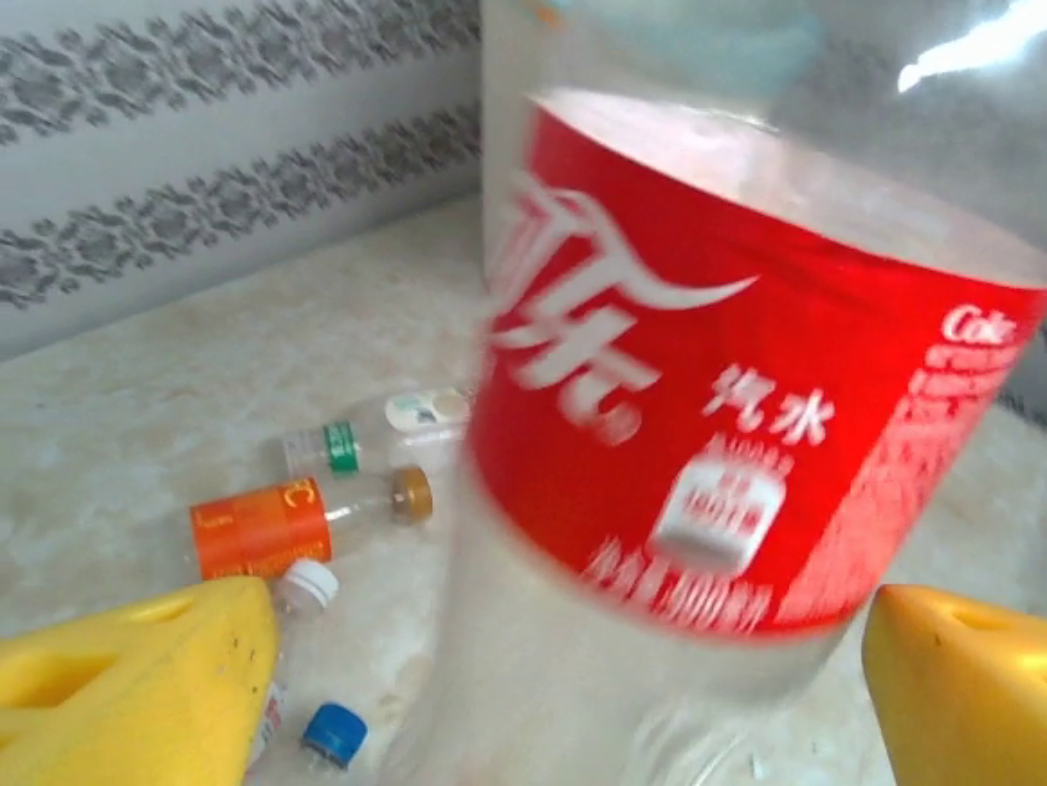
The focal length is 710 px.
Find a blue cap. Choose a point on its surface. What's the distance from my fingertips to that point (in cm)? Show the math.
Where the fingertips would meet: pixel (570, 618), depth: about 9.4 cm
Blue cap: pixel (334, 732), depth: about 37.0 cm
Ahead = object depth - fingertip depth = 37.0 - 9.4 = 27.6 cm
Right of the fingertips: about -12.2 cm
Down from the fingertips: about 16.2 cm
Distance = sqrt(ahead^2 + right^2 + down^2) = sqrt(27.6^2 + (-12.2)^2 + 16.2^2) = 34.2 cm
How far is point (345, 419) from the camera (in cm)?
57.5
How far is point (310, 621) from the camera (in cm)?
45.1
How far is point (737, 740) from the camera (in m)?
0.431
